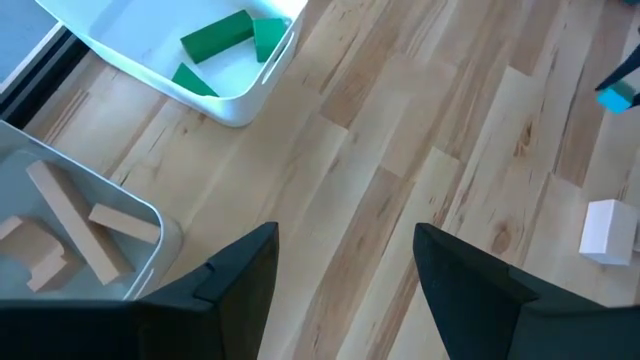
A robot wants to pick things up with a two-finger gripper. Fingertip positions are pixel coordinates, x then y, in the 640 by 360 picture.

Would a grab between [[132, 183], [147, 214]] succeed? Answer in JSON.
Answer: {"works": false, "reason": "finger_hits_object"}

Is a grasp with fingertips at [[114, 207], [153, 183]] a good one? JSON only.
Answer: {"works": true}

